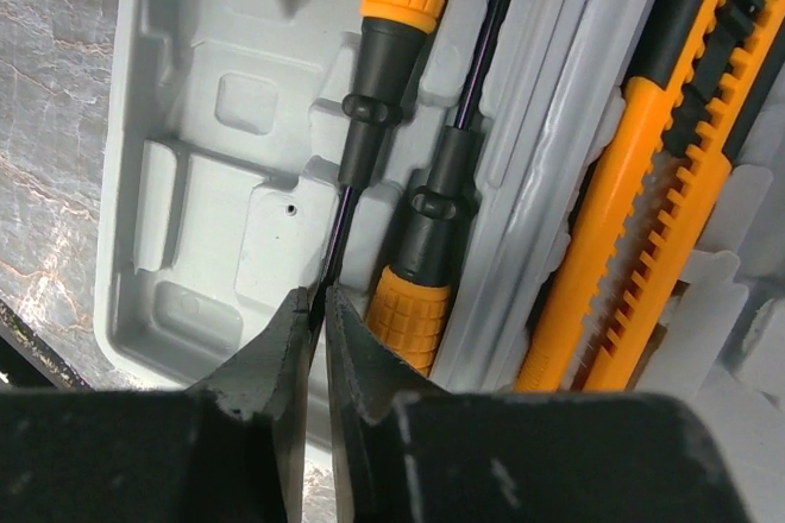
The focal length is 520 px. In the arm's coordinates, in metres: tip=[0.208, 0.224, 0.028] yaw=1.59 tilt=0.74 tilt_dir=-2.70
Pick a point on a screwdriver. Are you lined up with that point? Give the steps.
Screwdriver: pixel (407, 314)
Spot straight below the gripper: (321, 295)
Offset right in the image ~ 0.026 m
Offset up in the image ~ 0.000 m
Image right, in the arm's axes = (cos(yaw), sin(yaw)) = (cos(1.59), sin(1.59)) = (-0.019, 1.000)
Image up, in the arm's axes = (-sin(yaw), cos(yaw)) = (-1.000, -0.019)
Move = offset right * image right + offset up * image up = 0.026 * (-0.019, 1.000) + 0.000 * (-1.000, -0.019) = (0.000, 0.026) m
New position = tip + move = (0.208, 0.224) + (0.000, 0.026) = (0.208, 0.250) m
Distance to move = sqrt(0.000**2 + 0.026**2) = 0.026 m
Lined up (within 0.02 m)? 0.026 >= 0.02, so no
